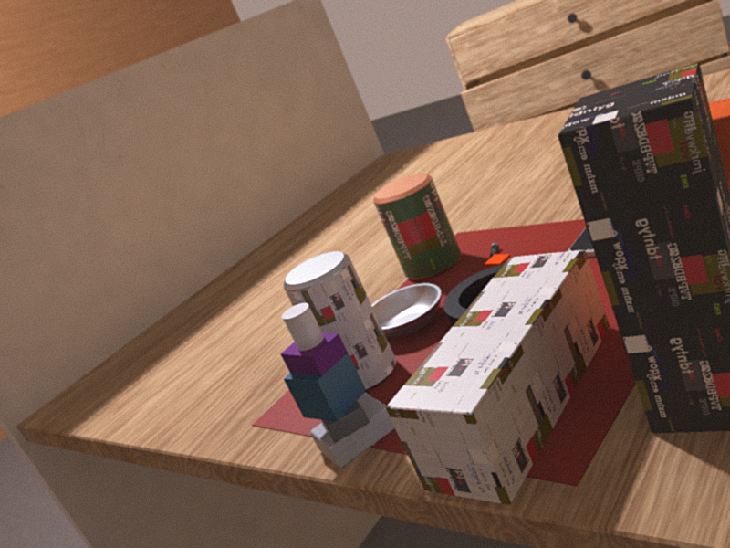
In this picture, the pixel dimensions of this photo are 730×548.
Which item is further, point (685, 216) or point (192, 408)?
point (192, 408)

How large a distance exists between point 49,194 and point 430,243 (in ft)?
1.887

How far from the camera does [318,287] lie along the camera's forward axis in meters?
0.602

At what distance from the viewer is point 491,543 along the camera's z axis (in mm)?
1290

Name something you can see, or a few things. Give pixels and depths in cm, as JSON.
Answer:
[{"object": "box", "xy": [661, 238], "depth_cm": 38.3}, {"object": "bowl", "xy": [407, 309], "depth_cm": 75.7}]

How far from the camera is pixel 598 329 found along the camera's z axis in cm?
55.9

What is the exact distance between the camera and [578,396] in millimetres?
512

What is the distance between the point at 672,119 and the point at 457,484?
0.262 metres

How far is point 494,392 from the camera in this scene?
437mm

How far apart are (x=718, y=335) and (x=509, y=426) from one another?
0.446 feet

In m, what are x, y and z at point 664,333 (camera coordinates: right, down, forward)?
(0.177, 0.035, 0.411)

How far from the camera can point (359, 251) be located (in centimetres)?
102.0

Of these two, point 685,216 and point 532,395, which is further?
point 532,395

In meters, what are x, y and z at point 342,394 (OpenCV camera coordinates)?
(-0.018, 0.095, 0.547)

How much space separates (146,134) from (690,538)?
3.267 ft

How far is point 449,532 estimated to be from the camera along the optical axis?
53.47 inches

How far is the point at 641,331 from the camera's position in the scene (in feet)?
1.365

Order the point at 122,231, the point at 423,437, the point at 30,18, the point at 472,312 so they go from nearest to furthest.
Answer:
the point at 423,437
the point at 472,312
the point at 122,231
the point at 30,18
